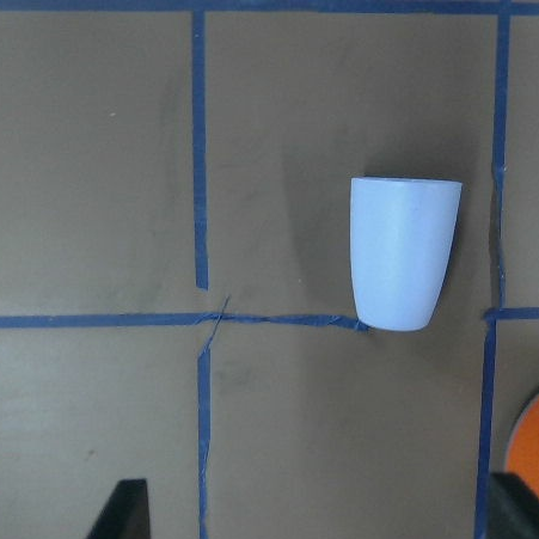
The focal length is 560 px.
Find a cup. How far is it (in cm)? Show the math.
Location: (402, 218)
Edges: (399, 330), (406, 180)
Size in the image = √((406 − 399)² + (330 − 180)²) = 150 px
Physical size ≈ 10.7 cm
Distance from the camera = focal length × physical size / size in the image = 560 × 10.7 / 150 = 39.9 cm
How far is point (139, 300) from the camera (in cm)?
44.3
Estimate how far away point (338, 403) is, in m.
0.463
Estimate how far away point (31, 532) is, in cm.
46.3
